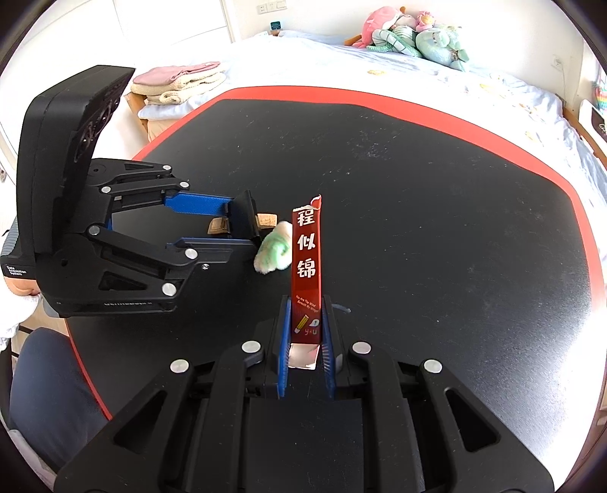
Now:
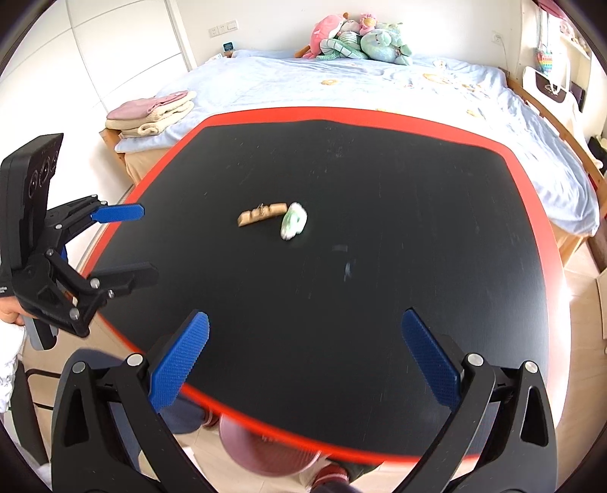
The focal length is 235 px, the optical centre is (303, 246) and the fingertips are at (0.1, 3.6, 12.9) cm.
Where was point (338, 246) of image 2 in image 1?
[338, 305]
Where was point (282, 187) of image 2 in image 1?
[281, 186]
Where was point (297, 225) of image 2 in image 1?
[281, 258]
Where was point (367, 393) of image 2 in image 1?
out of view
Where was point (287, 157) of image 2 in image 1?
[301, 146]
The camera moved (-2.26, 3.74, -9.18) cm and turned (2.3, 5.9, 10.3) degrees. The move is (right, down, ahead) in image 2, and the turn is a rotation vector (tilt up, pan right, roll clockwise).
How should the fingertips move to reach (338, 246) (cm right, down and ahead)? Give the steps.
Match in image 1: (338, 305)
Lens distortion: small
With the camera's turn undone = (338, 305) rotated by (-2.3, -5.9, -10.3) degrees = (325, 309)
Shift in y = 309 - 246 = 63 px
Pixels from centre = 309 - 246 = 63 px
Depth = (focal length * move down - pixels from centre * move ahead) / shift = (235 * 3.74 - 63 * (-9.18)) / 63 = (878.9 - (-578.34)) / 63 = 1457.24 / 63 = 23.1 cm
Right of the camera = (x - centre x) * depth / focal length = (338 - 303) * 23.1 / 235 = 3.4 cm
Down from the camera = (y - centre y) * depth / focal length = (246 - 246) * 23.1 / 235 = 0.0 cm
From the fingertips = (right, down, depth) - fingertips = (3.4, 0.0, 23.1) - (0.1, 3.6, 12.9) = (3.3, -3.6, 10.2) cm
Would closing now pinch that exact spot? no
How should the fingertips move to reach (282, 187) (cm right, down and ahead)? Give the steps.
Match in image 1: (281, 186)
Lens distortion: small
With the camera's turn undone = (281, 186) rotated by (-2.3, -5.9, -10.3) degrees = (247, 202)
Shift in x = 247 - 282 = -35 px
Pixels from centre = 247 - 303 = -56 px
Depth = (focal length * move right - pixels from centre * move ahead) / shift = (235 * (-2.26) - (-56) * (-9.18)) / (-35) = (-531.1 - 514.08) / (-35) = -1045.18 / (-35) = 29.9 cm
Right of the camera: about -2.6 cm
Down from the camera: about -7.7 cm
From the fingertips = (right, down, depth) - fingertips = (-2.6, -7.7, 29.9) - (0.1, 3.6, 12.9) = (-2.7, -11.3, 17.0) cm
Would closing now pinch that exact spot? no
